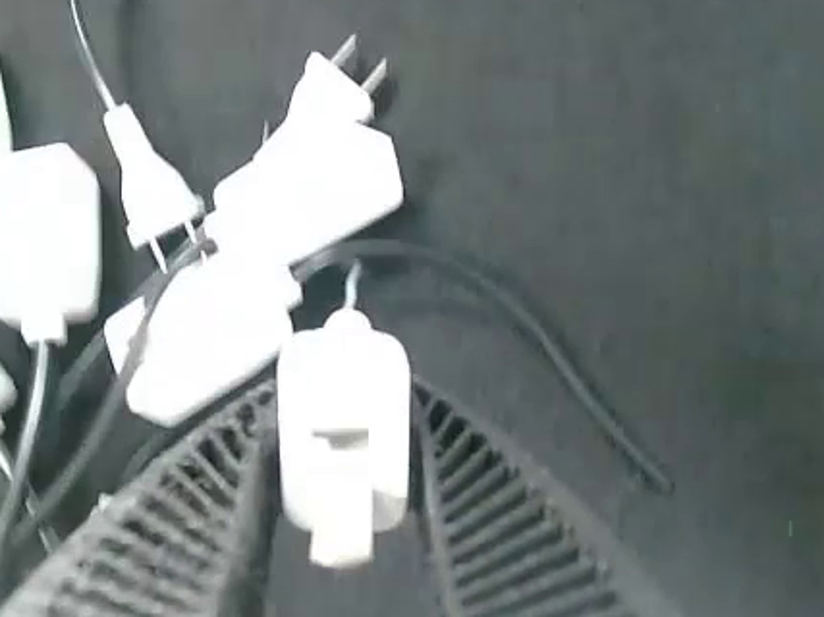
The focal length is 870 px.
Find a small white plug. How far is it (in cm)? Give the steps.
Location: (342, 373)
Edges: (280, 437), (408, 437)
Apparent span = 408 − 280 = 128 px
Physical span ≈ 1.7 cm
Depth = focal length × physical span ÷ apparent span = 870 × 1.7 ÷ 128 = 11.6 cm
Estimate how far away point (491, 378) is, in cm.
25.0
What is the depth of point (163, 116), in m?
0.278
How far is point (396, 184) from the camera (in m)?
0.251
